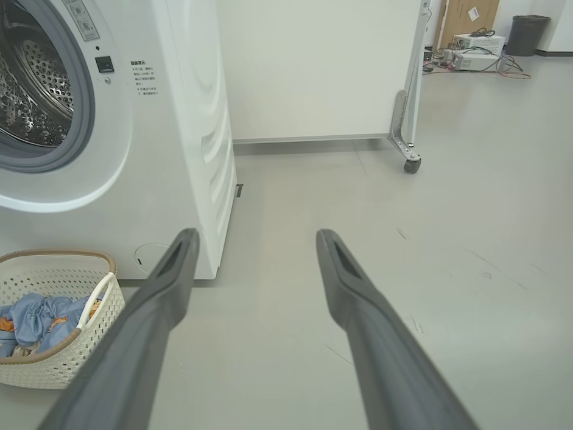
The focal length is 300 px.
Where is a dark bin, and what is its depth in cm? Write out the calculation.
Pixel: (528, 25)
Opposite edges: (510, 31), (540, 38)
Span in the image = √((540 - 510)² + (38 - 31)²) = 31 px
Actual span ≈ 21.9 cm
Depth = focal length · actual span / span in the image = 300 · 21.9 / 31 = 211.9 cm
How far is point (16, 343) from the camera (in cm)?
52.9
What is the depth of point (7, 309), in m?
0.591
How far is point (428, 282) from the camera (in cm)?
62.8
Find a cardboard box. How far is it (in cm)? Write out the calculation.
Pixel: (469, 7)
Opposite edges: (438, 20), (494, 20)
Span in the image = 494 - 438 = 56 px
Actual span ≈ 44.3 cm
Depth = focal length · actual span / span in the image = 300 · 44.3 / 56 = 237.3 cm
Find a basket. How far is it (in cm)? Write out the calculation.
Pixel: (73, 273)
Opposite edges: (20, 386), (26, 251)
Span in the image = √((26 - 20)² + (386 - 251)²) = 135 px
Actual span ≈ 25.8 cm
Depth = focal length · actual span / span in the image = 300 · 25.8 / 135 = 57.3 cm
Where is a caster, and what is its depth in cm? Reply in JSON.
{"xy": [412, 164], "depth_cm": 96.6}
